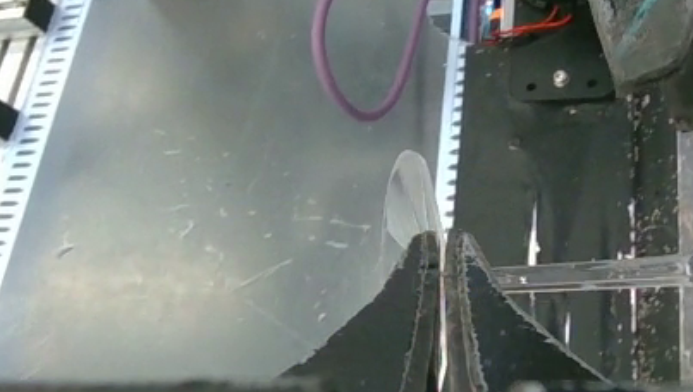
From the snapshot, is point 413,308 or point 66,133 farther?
point 66,133

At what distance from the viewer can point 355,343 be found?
0.091m

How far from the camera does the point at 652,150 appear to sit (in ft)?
1.459

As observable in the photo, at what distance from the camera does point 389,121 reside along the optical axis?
52.4 centimetres

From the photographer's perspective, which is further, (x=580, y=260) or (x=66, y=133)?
(x=66, y=133)

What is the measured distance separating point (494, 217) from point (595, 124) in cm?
9.0

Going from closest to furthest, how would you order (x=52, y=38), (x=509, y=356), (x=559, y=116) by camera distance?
(x=509, y=356) < (x=559, y=116) < (x=52, y=38)

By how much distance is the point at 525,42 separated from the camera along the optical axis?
1.628 ft

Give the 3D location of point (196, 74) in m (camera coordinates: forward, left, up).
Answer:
(0.608, 0.116, 0.097)

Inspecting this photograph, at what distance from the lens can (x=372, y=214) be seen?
50.1 cm

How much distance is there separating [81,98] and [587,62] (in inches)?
16.26

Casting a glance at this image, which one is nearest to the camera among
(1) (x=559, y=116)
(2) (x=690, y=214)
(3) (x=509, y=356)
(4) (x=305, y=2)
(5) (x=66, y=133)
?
(3) (x=509, y=356)

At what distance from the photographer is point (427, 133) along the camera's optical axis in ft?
1.668

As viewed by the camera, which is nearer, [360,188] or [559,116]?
[559,116]

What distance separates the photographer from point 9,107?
0.657 metres

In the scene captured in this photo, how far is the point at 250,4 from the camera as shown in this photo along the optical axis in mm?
616

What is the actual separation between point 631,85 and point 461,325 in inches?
2.90

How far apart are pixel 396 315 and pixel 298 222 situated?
16.64 inches

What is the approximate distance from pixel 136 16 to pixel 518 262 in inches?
15.82

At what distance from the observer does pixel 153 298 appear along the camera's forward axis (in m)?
0.543

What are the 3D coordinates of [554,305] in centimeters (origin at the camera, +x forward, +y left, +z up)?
(43.4, -12.5, -6.5)

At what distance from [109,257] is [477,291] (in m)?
0.503

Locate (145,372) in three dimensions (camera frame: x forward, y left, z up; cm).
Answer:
(52.5, 13.2, -11.7)
